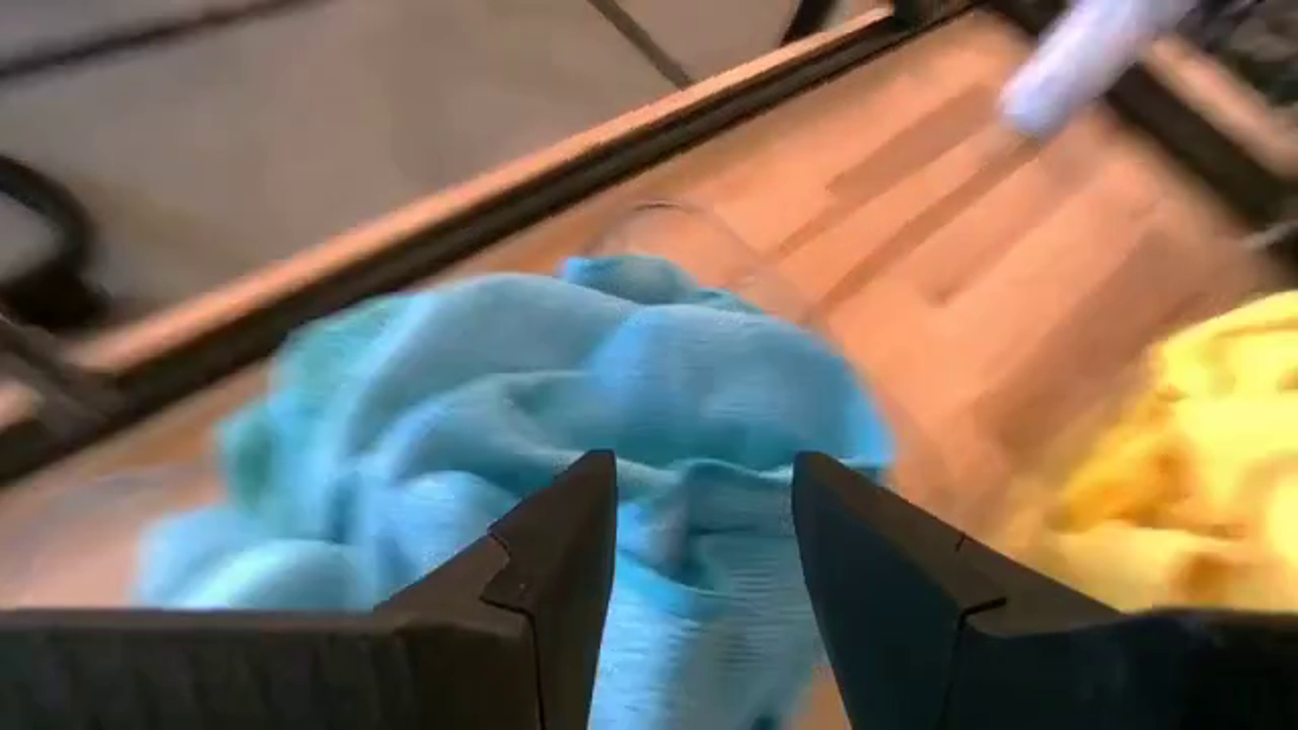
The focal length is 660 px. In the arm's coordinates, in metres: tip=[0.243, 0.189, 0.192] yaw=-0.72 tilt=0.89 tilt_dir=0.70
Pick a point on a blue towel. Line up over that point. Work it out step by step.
Blue towel: at (678, 392)
Spot straight below the gripper: (590, 648)
Error right in the image: about 0.014 m
Error up in the image: about 0.066 m
Image right, in the arm's axes = (cos(yaw), sin(yaw)) = (cos(-0.72), sin(-0.72)) = (0.752, -0.659)
Image up, in the arm's axes = (-sin(yaw), cos(yaw)) = (0.659, 0.752)
Move = error right * image right + error up * image up = 0.014 * (0.752, -0.659) + 0.066 * (0.659, 0.752) = (0.054, 0.040) m
Target = tip + move = (0.243, 0.189) + (0.054, 0.040) = (0.297, 0.229) m
Length of the move = sqrt(0.054^2 + 0.040^2) = 0.067 m
Lined up before moving (within 0.02 m)? 0.067 >= 0.02, so no
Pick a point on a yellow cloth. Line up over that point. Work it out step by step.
Yellow cloth: at (1205, 473)
Spot straight below the gripper: (590, 648)
Error right in the image: about 0.248 m
Error up in the image: about 0.063 m
Image right, in the arm's axes = (cos(yaw), sin(yaw)) = (cos(-0.72), sin(-0.72)) = (0.752, -0.659)
Image up, in the arm's axes = (-sin(yaw), cos(yaw)) = (0.659, 0.752)
Move = error right * image right + error up * image up = 0.248 * (0.752, -0.659) + 0.063 * (0.659, 0.752) = (0.228, -0.116) m
Target = tip + move = (0.243, 0.189) + (0.228, -0.116) = (0.471, 0.073) m
Length of the move = sqrt(0.228^2 + (-0.116)^2) = 0.256 m
Lined up before moving (within 0.02 m)? 0.256 >= 0.02, so no
